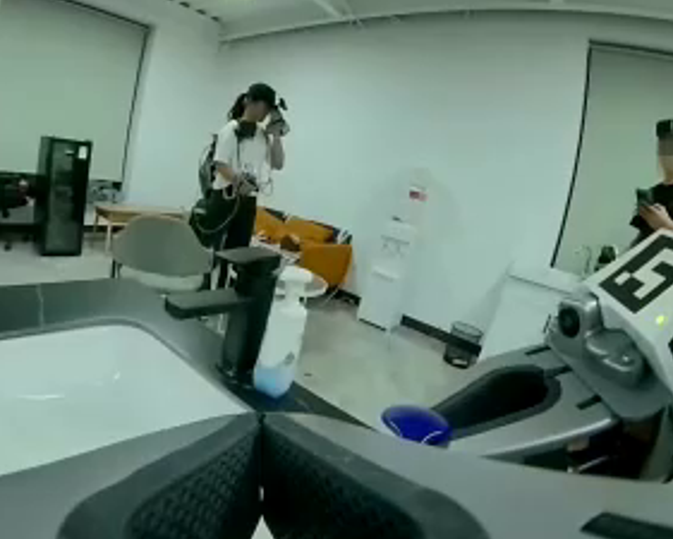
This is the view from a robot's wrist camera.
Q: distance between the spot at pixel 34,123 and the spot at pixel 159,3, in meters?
2.12 m
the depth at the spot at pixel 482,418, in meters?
0.23 m
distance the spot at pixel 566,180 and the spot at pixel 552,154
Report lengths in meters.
0.23 m
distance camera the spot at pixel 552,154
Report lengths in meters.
2.67 m
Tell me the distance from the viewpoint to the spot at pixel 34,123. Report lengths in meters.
2.90 m
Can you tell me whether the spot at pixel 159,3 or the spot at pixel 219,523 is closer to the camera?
the spot at pixel 219,523
